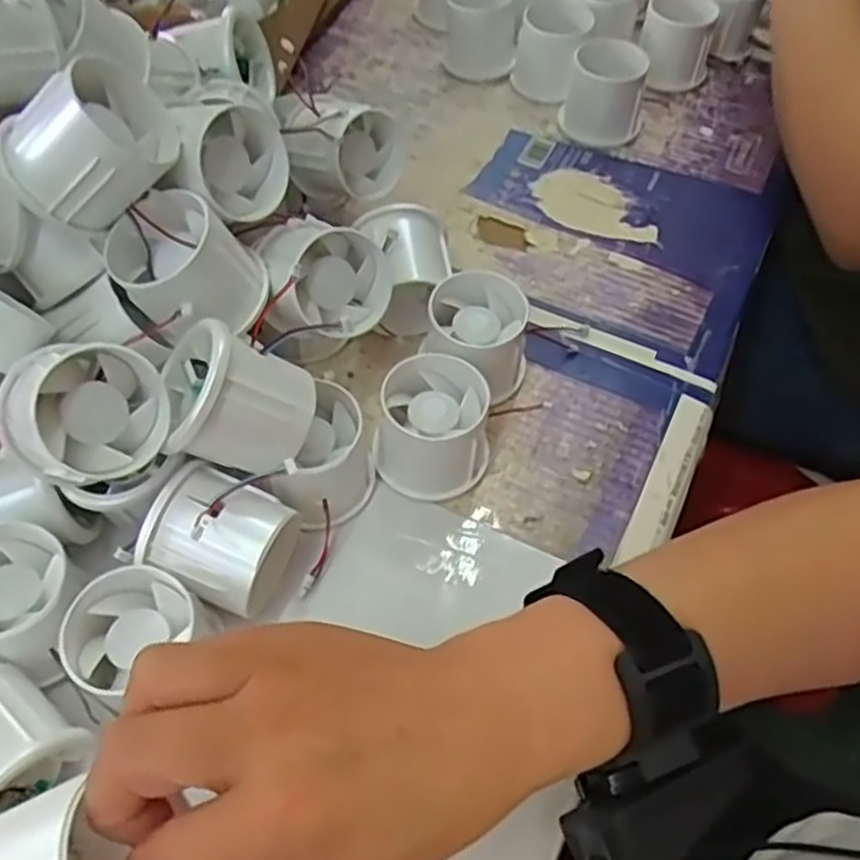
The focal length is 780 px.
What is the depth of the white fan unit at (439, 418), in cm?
38.3
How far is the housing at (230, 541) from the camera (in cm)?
34.2
